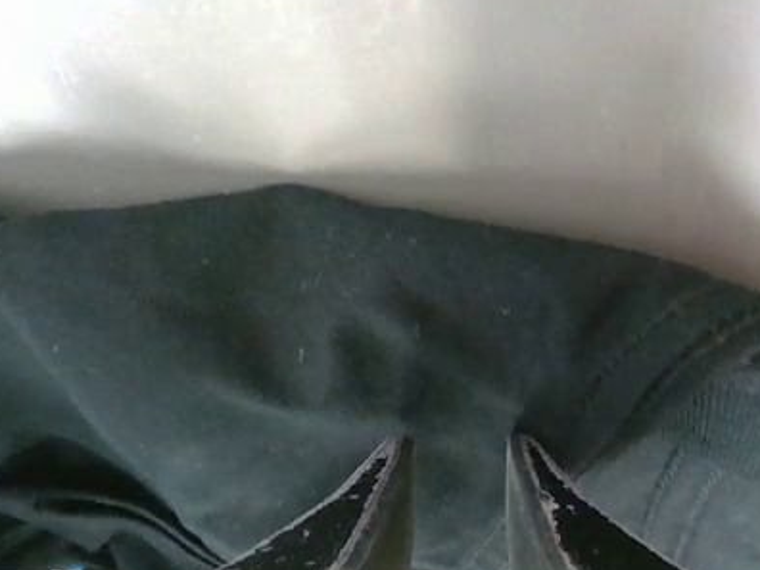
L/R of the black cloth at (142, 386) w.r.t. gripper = left
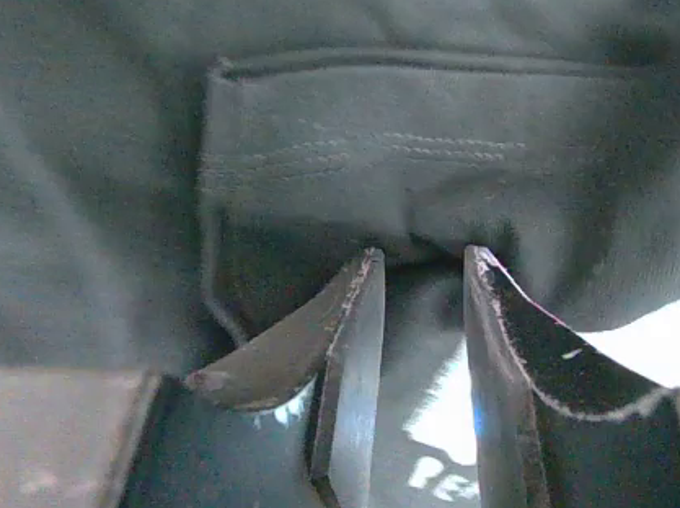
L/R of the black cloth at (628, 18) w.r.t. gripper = right
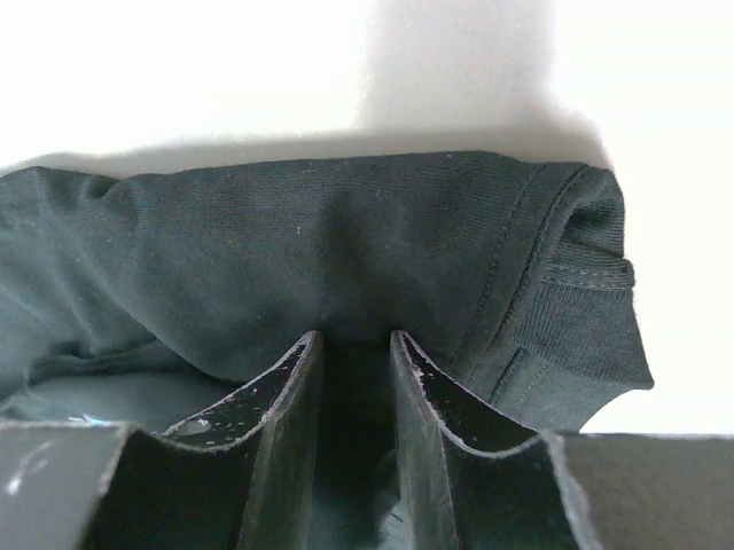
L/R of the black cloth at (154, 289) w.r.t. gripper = left
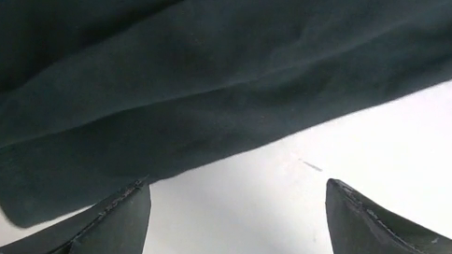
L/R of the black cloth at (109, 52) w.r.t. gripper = left
